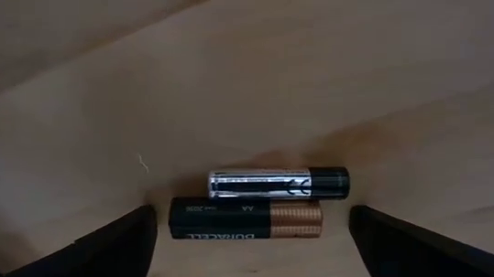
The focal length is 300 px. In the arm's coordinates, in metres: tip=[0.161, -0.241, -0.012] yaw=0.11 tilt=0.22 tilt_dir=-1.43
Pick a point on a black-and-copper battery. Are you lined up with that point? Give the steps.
Black-and-copper battery: pixel (205, 218)
Spot straight below the gripper: (255, 219)
Error right in the picture ≈ -0.017 m
Error up in the picture ≈ 0.014 m
Picture right, in the arm's axes = (cos(yaw), sin(yaw)) = (cos(0.11), sin(0.11)) = (0.994, 0.110)
Picture up, in the arm's axes = (-sin(yaw), cos(yaw)) = (-0.110, 0.994)
Move = error right · picture right + error up · picture up = -0.017 · (0.994, 0.110) + 0.014 · (-0.110, 0.994) = (-0.018, 0.012) m
Goal = tip + move = (0.161, -0.241) + (-0.018, 0.012) = (0.143, -0.229) m
Distance to move = √((-0.018)² + 0.012²) = 0.022 m
Lined up (within 0.02 m)? 0.022 ≥ 0.02, so no
